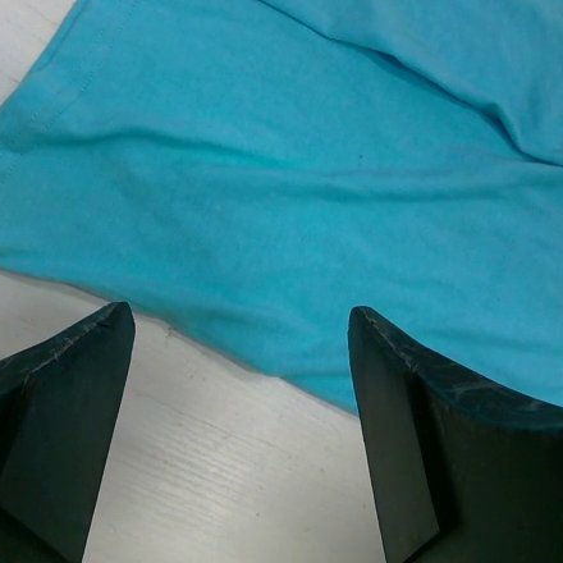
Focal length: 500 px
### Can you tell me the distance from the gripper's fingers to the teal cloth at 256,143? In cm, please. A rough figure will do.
11 cm away.

